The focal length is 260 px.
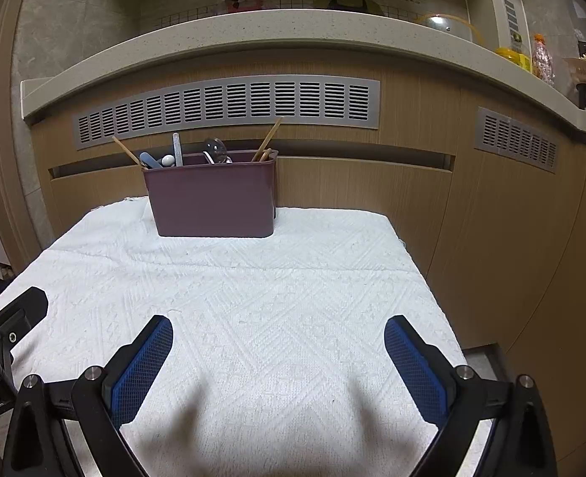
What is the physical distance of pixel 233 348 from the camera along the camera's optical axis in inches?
7.45

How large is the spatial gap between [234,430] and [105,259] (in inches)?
11.30

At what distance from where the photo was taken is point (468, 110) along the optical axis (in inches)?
12.84

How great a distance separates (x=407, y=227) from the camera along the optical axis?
17.10 inches

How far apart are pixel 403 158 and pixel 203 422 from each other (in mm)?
430

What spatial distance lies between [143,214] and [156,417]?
363 mm

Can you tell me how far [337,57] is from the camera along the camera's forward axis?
0.313 metres

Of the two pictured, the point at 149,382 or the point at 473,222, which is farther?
the point at 473,222

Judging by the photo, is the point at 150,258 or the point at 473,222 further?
the point at 473,222

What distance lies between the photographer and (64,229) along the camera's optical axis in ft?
1.557

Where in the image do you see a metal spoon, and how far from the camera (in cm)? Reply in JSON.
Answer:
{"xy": [215, 151], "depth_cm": 34.4}

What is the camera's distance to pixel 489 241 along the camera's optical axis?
430mm

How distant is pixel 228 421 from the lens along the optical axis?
0.133 metres

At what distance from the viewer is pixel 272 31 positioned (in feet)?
0.911

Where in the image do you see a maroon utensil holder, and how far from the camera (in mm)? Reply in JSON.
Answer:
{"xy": [213, 198], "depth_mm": 319}

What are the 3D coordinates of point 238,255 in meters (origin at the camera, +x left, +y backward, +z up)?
(0.065, -0.308, -0.020)

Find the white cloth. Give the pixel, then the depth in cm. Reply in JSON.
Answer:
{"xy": [259, 293], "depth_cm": 24.8}

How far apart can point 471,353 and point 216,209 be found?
893 mm

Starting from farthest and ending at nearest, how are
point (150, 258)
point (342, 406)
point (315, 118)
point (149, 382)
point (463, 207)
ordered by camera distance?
point (463, 207)
point (315, 118)
point (150, 258)
point (342, 406)
point (149, 382)

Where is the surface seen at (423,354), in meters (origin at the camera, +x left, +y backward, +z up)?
(-0.047, -0.077, -0.041)
